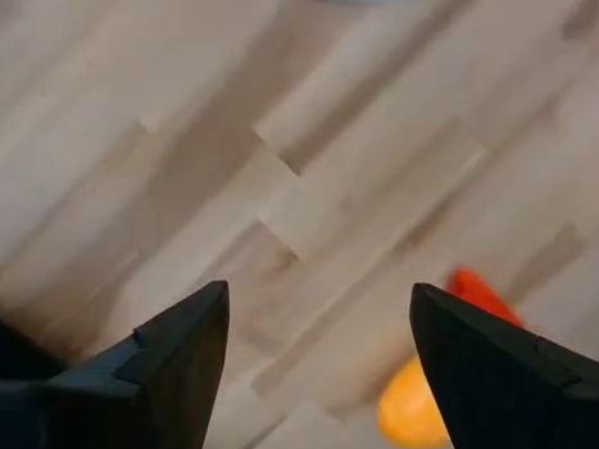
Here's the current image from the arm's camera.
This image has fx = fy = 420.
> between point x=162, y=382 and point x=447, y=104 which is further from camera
point x=447, y=104
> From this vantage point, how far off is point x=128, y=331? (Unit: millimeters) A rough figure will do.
283
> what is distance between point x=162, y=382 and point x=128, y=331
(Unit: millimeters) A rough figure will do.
248
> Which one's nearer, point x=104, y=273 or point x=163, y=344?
point x=163, y=344
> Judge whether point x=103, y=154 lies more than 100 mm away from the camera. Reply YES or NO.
YES
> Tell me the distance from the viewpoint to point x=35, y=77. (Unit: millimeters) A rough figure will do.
239
